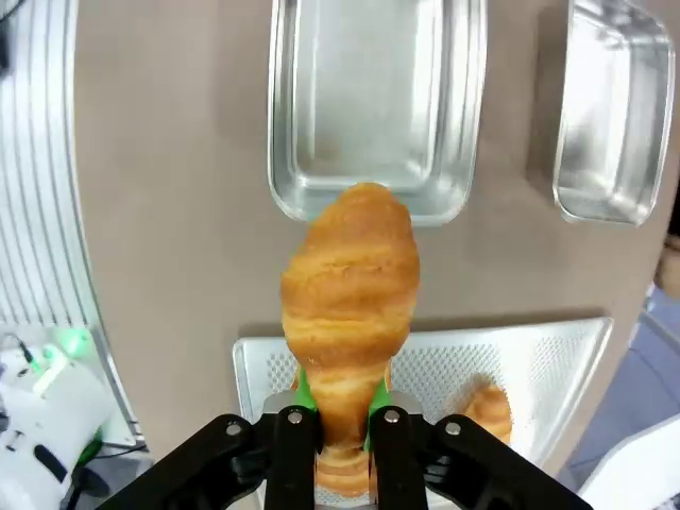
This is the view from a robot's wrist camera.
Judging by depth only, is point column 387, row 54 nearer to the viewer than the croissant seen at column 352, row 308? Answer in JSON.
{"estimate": false}
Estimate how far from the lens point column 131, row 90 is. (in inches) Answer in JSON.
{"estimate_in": 9.3}
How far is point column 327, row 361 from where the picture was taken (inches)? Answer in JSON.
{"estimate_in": 4.3}
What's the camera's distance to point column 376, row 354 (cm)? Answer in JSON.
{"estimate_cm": 11.1}
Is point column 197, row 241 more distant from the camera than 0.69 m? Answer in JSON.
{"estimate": false}
